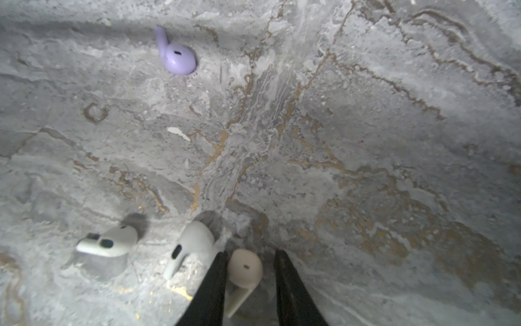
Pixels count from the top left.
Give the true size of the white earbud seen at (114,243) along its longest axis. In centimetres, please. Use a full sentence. End to end, the white earbud seen at (114,243) spans about 2.9 centimetres.
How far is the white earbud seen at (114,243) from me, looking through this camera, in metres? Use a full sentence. The white earbud seen at (114,243) is at a depth of 0.085 metres.
